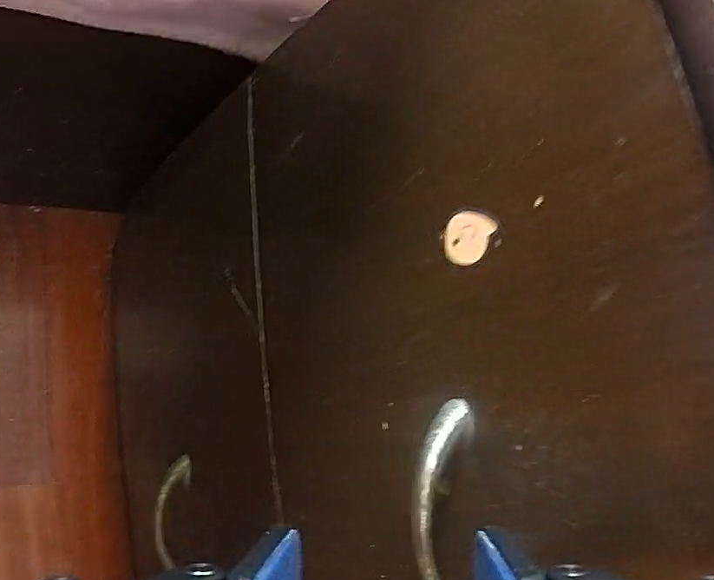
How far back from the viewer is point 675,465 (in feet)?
0.41

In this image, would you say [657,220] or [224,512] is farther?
[224,512]

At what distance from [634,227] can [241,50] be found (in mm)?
280

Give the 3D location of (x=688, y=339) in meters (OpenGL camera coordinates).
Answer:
(0.071, -0.009, -0.125)

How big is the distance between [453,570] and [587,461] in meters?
0.06

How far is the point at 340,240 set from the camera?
235mm

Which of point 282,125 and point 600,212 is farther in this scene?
point 282,125

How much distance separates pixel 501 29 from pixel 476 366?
0.333ft

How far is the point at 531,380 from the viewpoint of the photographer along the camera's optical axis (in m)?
0.16

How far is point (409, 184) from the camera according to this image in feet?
0.68

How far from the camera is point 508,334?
168 millimetres

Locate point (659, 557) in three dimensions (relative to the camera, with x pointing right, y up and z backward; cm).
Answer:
(6.7, -5.7, -12.2)

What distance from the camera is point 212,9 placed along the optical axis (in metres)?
0.32

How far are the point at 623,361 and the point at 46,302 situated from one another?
1.485ft

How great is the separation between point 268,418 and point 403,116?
0.13 metres

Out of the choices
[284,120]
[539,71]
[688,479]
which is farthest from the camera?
[284,120]

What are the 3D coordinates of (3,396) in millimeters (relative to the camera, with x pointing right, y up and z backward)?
(-268, -69, -431)

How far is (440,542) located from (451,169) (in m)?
0.11

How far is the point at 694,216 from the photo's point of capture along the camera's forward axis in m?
0.13

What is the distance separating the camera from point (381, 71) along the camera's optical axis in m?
0.23

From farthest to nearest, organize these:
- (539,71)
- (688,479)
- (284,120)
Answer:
(284,120), (539,71), (688,479)

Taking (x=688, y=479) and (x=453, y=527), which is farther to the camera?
(x=453, y=527)

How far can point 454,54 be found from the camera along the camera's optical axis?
0.649 ft
